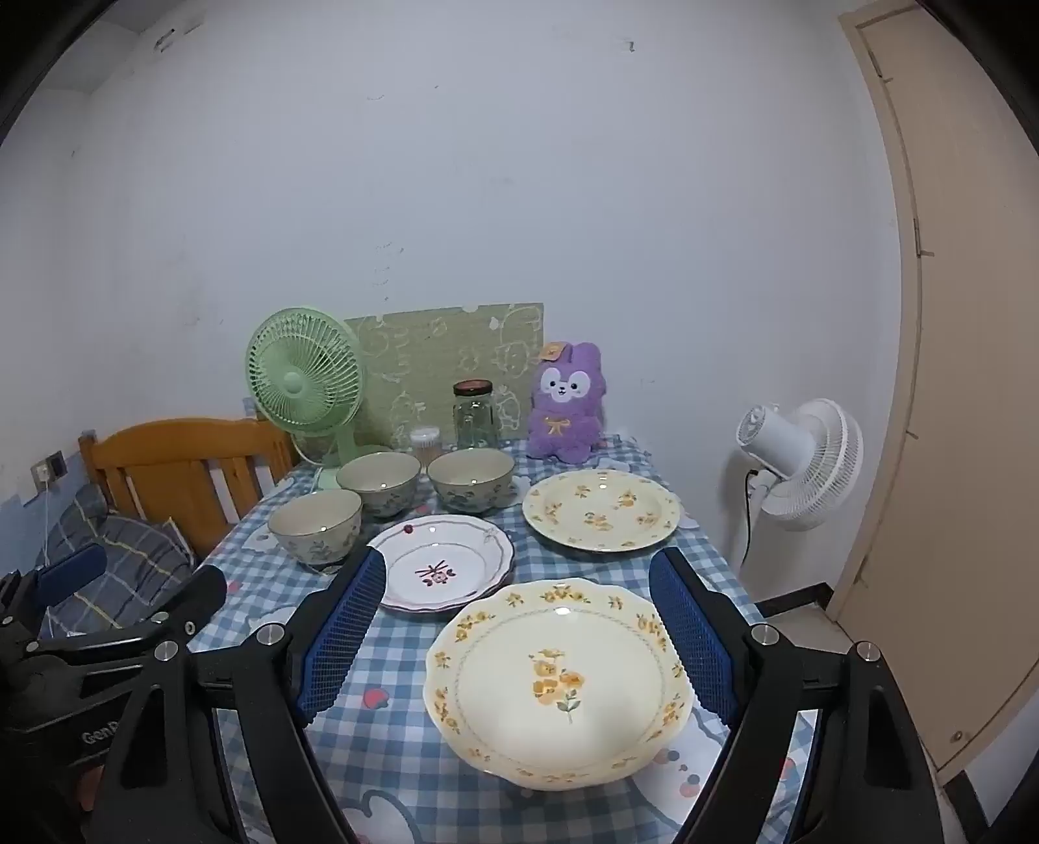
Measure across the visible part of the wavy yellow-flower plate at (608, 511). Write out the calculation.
True size ≈ 20.4 cm
Edges: (523, 511), (680, 511)
Size in pixels = 680 - 523 = 157 px
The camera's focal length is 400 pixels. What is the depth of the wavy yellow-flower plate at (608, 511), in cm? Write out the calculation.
Depth = focal length · true size / size in pixels = 400 · 20.4 / 157 = 52.0 cm
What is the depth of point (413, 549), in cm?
47.5
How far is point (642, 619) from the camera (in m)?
0.323
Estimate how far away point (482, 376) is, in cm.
78.0
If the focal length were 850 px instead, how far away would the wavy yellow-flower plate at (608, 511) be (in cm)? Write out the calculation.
Depth = focal length · true size / size in pixels = 850 · 20.4 / 157 = 110.4 cm
